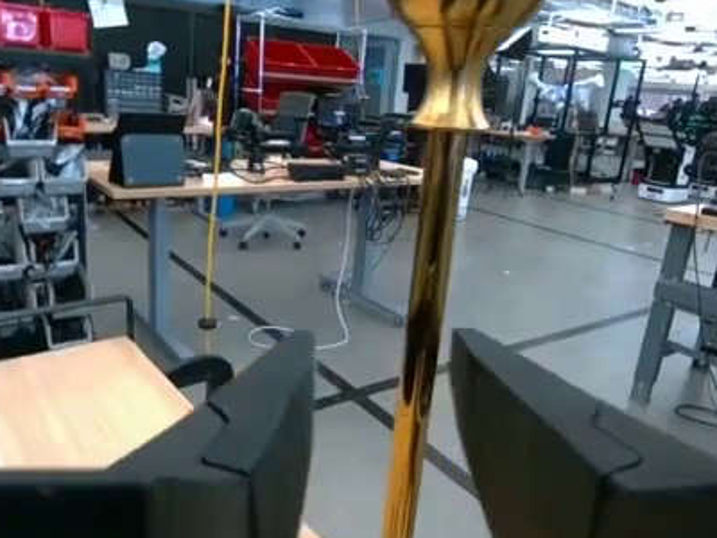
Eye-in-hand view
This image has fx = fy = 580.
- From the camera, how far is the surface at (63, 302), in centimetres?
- 205.9 centimetres
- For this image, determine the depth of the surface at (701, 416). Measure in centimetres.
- 240.9 centimetres
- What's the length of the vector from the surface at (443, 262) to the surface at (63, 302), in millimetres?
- 2251 millimetres
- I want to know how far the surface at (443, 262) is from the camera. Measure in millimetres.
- 96 millimetres
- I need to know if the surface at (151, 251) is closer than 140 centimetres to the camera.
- No
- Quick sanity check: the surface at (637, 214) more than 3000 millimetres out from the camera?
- Yes
